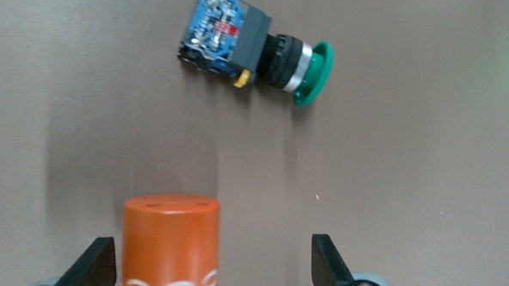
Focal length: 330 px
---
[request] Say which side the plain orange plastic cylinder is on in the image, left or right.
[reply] left
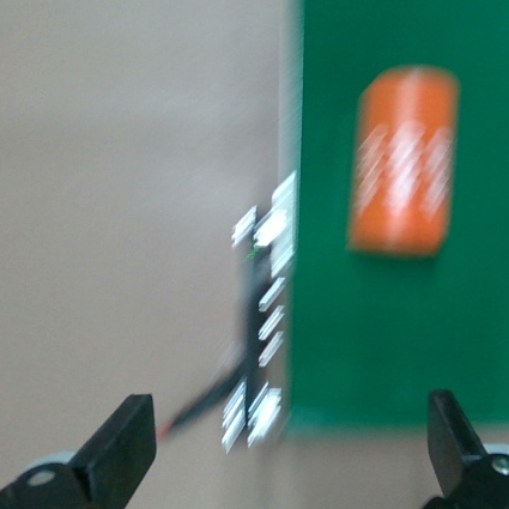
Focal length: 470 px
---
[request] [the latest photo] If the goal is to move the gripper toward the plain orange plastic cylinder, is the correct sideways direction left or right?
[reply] right
